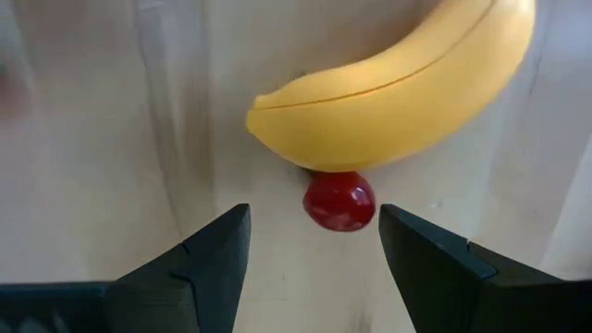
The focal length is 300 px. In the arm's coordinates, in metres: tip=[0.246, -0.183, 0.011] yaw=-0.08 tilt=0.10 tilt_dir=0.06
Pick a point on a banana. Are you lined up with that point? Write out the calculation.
Banana: at (366, 111)
Going straight down, the gripper lands at: (323, 216)
Offset right in the image ≈ 0.009 m
Offset up in the image ≈ 0.041 m
Image right, in the arm's axes = (cos(yaw), sin(yaw)) = (cos(-0.08), sin(-0.08)) = (0.997, -0.080)
Image up, in the arm's axes = (-sin(yaw), cos(yaw)) = (0.080, 0.997)
Move = offset right * image right + offset up * image up = 0.009 * (0.997, -0.080) + 0.041 * (0.080, 0.997) = (0.012, 0.040) m
Goal = tip + move = (0.246, -0.183) + (0.012, 0.040) = (0.258, -0.143) m
Distance to move = sqrt(0.012^2 + 0.040^2) = 0.042 m
Lined up (within 0.02 m)? 0.042 >= 0.02, so no
